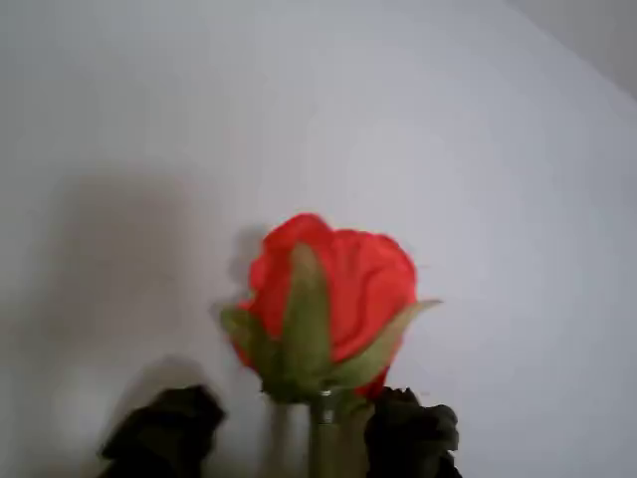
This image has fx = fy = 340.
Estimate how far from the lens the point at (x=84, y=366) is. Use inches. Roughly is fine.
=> 4 inches
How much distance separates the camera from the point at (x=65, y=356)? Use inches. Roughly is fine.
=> 4 inches
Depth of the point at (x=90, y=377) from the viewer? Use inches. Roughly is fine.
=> 4 inches
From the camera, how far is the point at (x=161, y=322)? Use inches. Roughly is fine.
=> 5 inches
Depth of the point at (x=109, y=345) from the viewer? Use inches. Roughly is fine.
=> 4 inches
